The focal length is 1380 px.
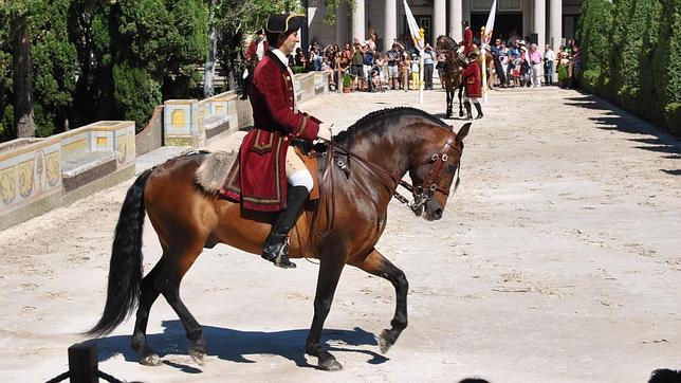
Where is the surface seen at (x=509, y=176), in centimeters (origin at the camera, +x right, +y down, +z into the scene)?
(275, -25, 2242)

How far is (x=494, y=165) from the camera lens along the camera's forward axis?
23875 millimetres

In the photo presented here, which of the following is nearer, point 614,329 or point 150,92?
point 614,329

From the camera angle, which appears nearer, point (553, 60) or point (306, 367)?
point (306, 367)

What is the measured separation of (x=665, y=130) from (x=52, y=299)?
19537mm

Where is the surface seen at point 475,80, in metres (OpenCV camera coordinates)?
(3.19, -2.62, 32.56)

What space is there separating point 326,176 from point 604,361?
252 centimetres

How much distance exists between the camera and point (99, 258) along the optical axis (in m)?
15.2

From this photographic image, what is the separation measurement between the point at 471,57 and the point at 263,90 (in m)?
23.1

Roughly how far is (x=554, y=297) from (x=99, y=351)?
438 centimetres

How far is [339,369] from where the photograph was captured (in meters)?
10.1

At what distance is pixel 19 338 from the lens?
11289 millimetres

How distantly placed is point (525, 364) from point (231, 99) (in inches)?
813

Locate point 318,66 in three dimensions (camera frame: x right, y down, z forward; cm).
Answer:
(-74, -425, 4669)

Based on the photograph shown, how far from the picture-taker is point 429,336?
11.2m

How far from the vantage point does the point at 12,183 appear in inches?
690

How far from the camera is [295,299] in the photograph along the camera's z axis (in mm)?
12727

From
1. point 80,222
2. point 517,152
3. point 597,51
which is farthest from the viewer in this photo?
point 597,51

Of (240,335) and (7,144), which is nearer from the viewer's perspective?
(240,335)

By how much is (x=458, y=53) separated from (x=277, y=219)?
23373 millimetres

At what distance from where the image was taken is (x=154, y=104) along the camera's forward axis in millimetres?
29672

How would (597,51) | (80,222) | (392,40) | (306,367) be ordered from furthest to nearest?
(392,40) > (597,51) > (80,222) > (306,367)

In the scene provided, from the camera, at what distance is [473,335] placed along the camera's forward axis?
442 inches
